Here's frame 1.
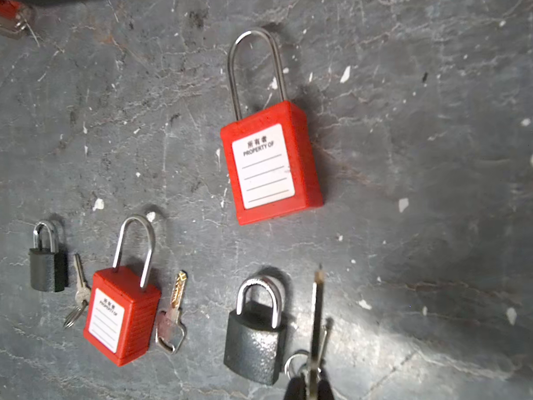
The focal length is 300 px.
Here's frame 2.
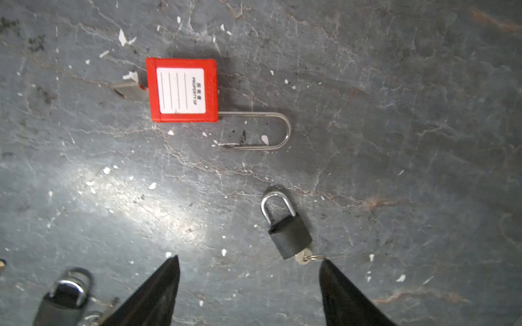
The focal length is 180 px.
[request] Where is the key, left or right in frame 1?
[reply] left
